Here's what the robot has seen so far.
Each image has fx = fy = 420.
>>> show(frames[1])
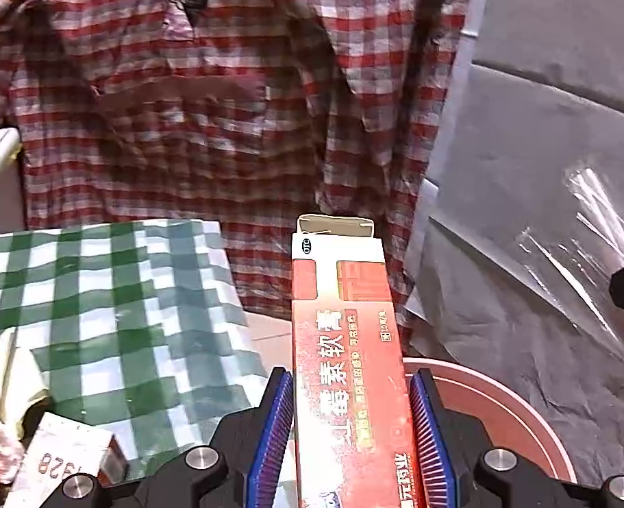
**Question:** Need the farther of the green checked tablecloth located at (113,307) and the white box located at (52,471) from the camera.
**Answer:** the green checked tablecloth

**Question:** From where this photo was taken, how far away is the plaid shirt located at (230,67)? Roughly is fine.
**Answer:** 0.58 m

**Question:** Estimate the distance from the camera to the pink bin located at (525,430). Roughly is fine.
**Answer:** 0.33 m

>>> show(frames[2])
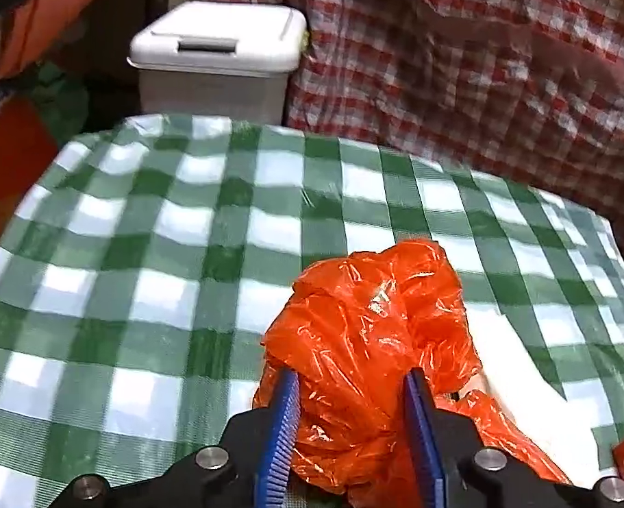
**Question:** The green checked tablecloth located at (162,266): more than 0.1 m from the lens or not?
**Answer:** yep

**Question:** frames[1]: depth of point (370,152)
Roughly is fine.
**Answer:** 0.52 m

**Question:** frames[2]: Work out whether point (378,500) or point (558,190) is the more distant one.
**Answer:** point (558,190)

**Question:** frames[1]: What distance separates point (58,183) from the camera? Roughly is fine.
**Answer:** 0.69 m

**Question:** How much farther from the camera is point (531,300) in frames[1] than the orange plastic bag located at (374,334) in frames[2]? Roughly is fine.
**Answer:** 0.25 m

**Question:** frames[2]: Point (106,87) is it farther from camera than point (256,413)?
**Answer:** yep

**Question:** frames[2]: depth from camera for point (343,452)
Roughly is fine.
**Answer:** 0.12 m

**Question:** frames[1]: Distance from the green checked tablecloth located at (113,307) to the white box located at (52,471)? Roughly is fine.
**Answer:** 0.18 m

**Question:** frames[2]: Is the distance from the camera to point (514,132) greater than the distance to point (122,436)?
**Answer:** yep

